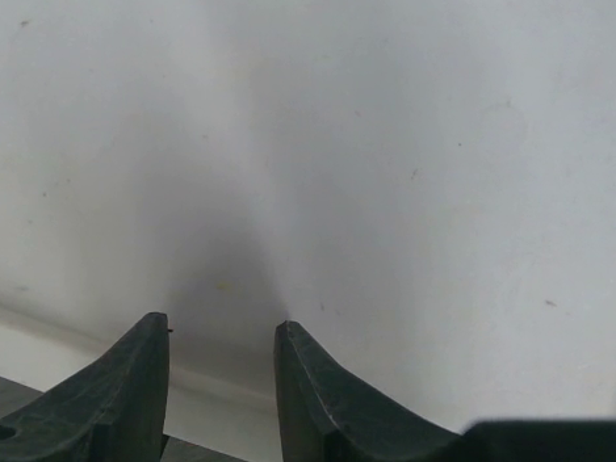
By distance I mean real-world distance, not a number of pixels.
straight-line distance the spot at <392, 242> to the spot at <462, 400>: 4 cm
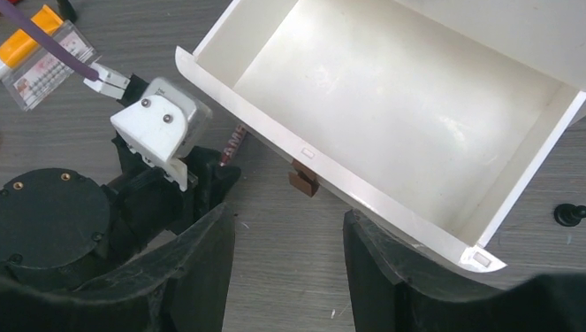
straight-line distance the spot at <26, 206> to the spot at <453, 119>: 29 cm
